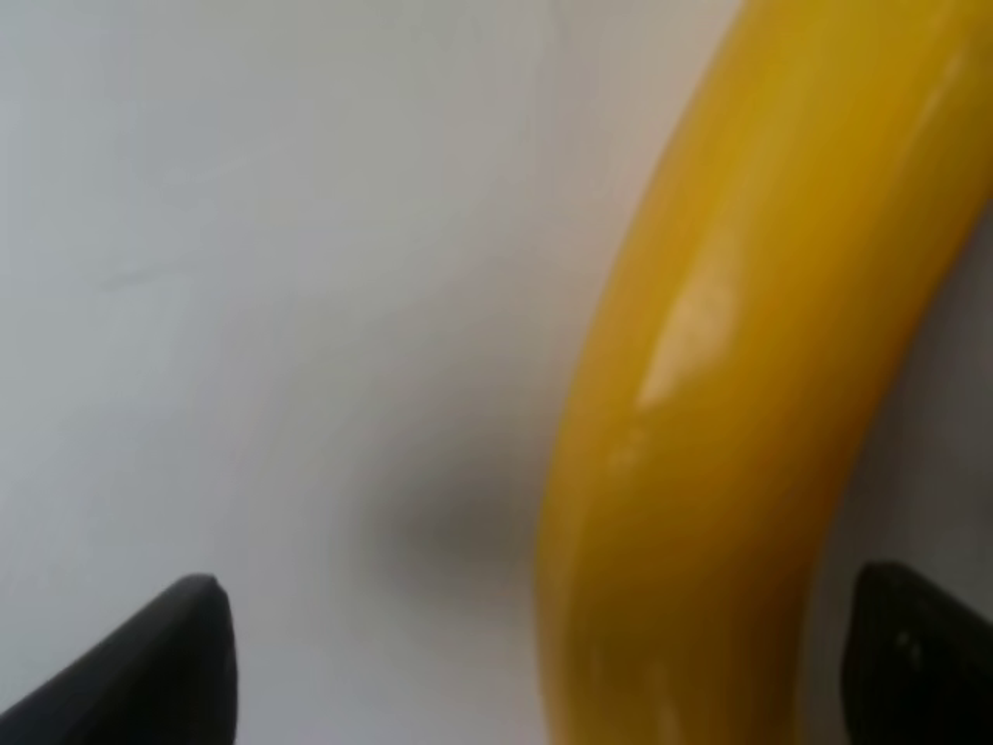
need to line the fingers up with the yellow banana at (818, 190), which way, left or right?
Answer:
Going by the photo, right.
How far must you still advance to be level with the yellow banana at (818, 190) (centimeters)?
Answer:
1.1cm forward.
